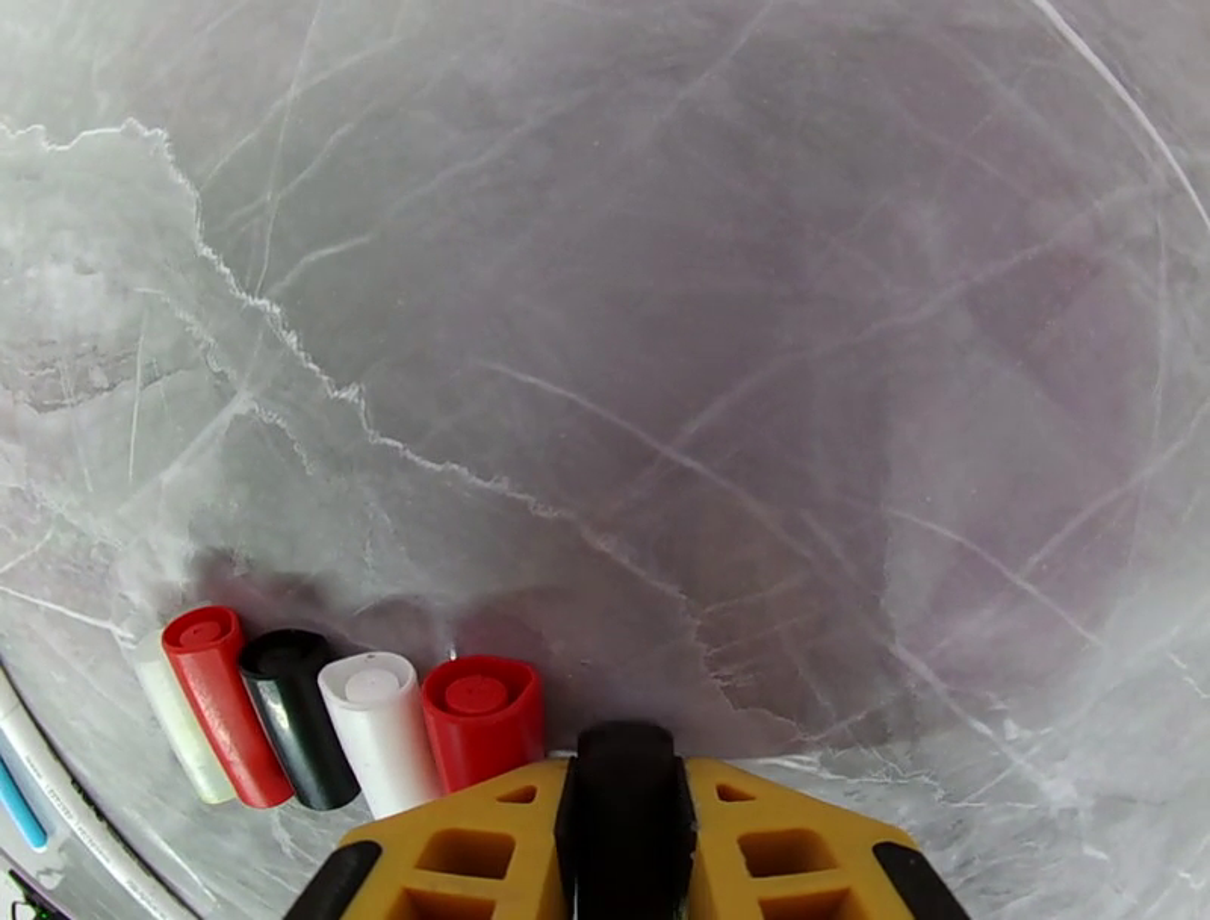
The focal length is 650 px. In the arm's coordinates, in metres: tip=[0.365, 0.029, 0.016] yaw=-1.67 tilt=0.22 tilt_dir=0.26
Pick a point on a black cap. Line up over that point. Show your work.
Black cap: pixel (625, 755)
Going straight down, the gripper lands at: (636, 781)
Offset right in the picture ≈ -0.001 m
Offset up in the picture ≈ 0.011 m
Picture right, in the arm's axes = (cos(yaw), sin(yaw)) = (cos(-1.67), sin(-1.67)) = (-0.099, -0.995)
Picture up, in the arm's axes = (-sin(yaw), cos(yaw)) = (0.995, -0.099)
Move = offset right × picture right + offset up × picture up = -0.001 × (-0.099, -0.995) + 0.011 × (0.995, -0.099) = (0.011, 0.000) m
Target = tip + move = (0.365, 0.029) + (0.011, 0.000) = (0.376, 0.029) m
Length of the move = √(0.011² + 0.000²) = 0.011 m
Lined up to begin with (within 0.02 m)? 0.011 < 0.02, so yes
